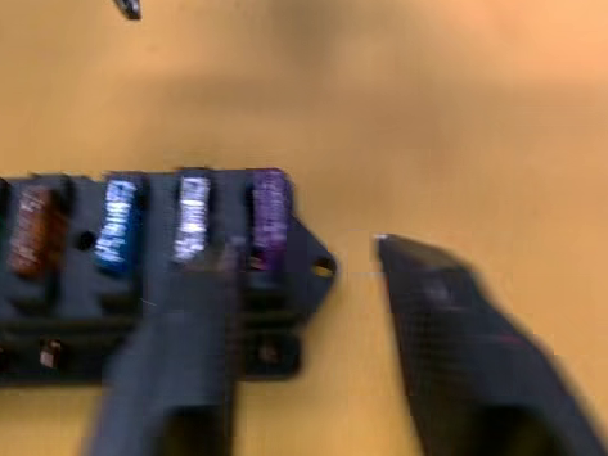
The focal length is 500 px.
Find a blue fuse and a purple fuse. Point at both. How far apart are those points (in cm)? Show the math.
Blue fuse: pixel (116, 248), depth ~ 11.0 cm
Purple fuse: pixel (270, 184), depth ~ 11.8 cm
Gap across the image ~ 3.7 cm
Depth gap = 11.8 - 11.0 = 0.8 cm
Distance = sqrt(gap across the image**2 + depth gap**2) = sqrt(3.7**2 + 0.8**2) = 3.8 cm
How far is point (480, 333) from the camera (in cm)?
6.7
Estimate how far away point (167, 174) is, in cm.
12.5
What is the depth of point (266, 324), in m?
0.12
